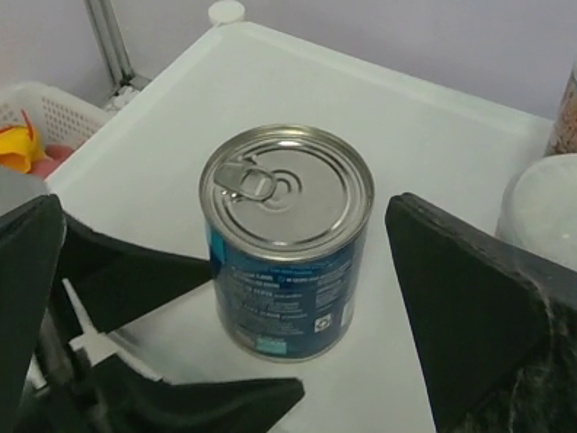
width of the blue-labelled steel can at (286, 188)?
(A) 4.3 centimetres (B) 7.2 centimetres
(B) 7.2 centimetres
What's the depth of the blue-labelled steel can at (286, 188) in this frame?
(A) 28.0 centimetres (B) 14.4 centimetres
(A) 28.0 centimetres
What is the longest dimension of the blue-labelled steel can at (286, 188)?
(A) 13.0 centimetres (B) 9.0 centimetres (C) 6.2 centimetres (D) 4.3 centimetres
(A) 13.0 centimetres
